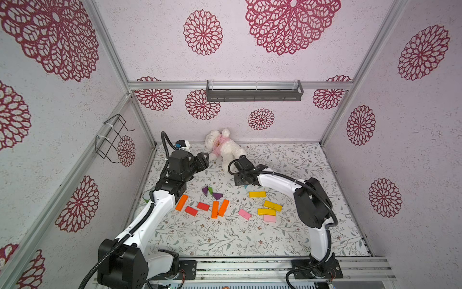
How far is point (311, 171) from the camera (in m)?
1.09
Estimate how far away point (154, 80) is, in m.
0.94
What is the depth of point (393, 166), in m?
0.75
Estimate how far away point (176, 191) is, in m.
0.56
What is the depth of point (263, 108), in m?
1.09
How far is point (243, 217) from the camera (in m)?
0.90
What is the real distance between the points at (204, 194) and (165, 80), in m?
0.64
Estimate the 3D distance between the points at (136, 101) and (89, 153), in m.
0.45
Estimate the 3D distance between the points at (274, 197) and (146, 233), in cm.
69.6
